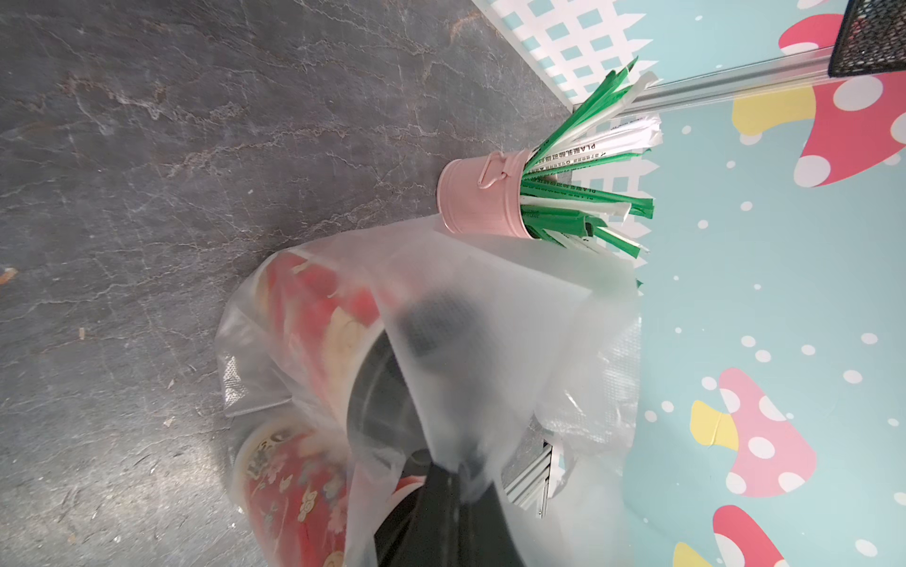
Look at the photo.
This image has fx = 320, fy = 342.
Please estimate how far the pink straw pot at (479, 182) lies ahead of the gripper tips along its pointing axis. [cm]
Roughly 28.4 cm
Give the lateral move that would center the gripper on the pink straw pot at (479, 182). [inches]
Right: 1.0 in
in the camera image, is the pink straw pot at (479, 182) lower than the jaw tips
No
